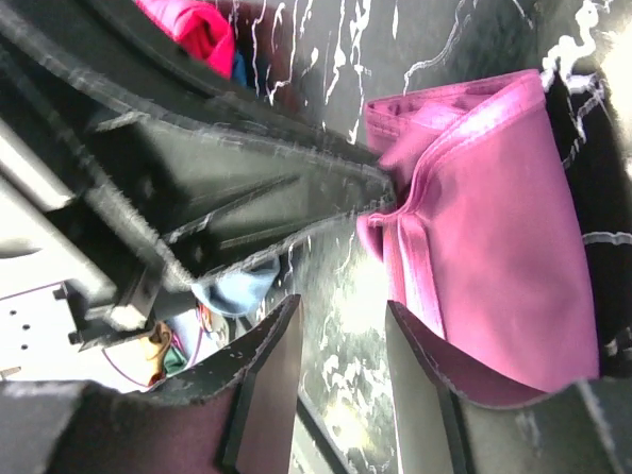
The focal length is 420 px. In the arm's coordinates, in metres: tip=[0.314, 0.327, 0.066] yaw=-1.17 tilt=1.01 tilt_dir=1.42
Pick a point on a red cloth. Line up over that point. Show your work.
Red cloth: pixel (189, 21)
Going straight down, the gripper lands at: (392, 285)
Error right in the picture ≈ -0.168 m
Error up in the picture ≈ 0.105 m
Picture right, in the arm's axes = (cos(yaw), sin(yaw)) = (cos(-1.17), sin(-1.17)) = (0.390, -0.921)
Picture up, in the arm's axes = (-sin(yaw), cos(yaw)) = (0.921, 0.390)
Move = error right × picture right + error up × picture up = -0.168 × (0.390, -0.921) + 0.105 × (0.921, 0.390) = (0.031, 0.196) m
Goal = tip + move = (0.314, 0.327) + (0.031, 0.196) = (0.345, 0.523) m
Distance to move = √(0.031² + 0.196²) = 0.198 m
Already lined up (within 0.02 m)? 0.198 ≥ 0.02, so no
